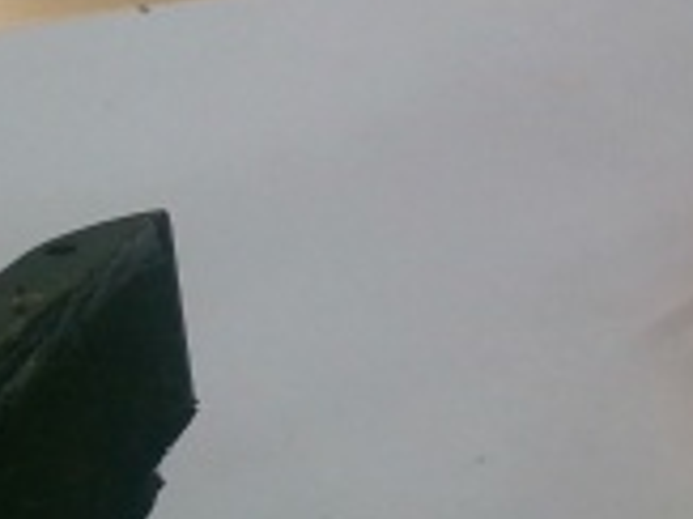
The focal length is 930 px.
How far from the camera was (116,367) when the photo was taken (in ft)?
0.27

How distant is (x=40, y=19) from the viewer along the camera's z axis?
1.551 feet

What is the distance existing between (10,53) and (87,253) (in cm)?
35.7

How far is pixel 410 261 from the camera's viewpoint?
1.092 ft

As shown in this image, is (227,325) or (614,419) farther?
(227,325)

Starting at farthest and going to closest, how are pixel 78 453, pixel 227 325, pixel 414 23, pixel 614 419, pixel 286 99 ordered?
pixel 414 23, pixel 286 99, pixel 227 325, pixel 614 419, pixel 78 453

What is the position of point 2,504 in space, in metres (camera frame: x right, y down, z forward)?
(-0.023, 0.017, 0.070)

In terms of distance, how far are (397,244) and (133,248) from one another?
0.26m

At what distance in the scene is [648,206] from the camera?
14.60 inches

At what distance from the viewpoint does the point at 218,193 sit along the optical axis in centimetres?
35.4

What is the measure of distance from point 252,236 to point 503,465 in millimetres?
125

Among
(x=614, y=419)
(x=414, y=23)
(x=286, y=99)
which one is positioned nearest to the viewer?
(x=614, y=419)

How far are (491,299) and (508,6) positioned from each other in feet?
0.80

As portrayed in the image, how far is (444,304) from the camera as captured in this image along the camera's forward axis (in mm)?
318

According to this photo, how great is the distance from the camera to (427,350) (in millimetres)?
299

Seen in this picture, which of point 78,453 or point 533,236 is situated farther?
point 533,236

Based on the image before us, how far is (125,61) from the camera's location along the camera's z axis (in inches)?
16.48

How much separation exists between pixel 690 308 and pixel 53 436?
28.8cm

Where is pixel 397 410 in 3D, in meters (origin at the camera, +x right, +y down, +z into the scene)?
(0.016, 0.045, 0.280)

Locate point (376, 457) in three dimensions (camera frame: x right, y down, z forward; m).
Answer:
(0.009, 0.056, 0.267)

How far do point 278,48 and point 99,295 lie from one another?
1.221 ft

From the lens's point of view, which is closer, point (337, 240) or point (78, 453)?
point (78, 453)

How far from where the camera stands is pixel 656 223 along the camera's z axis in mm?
362
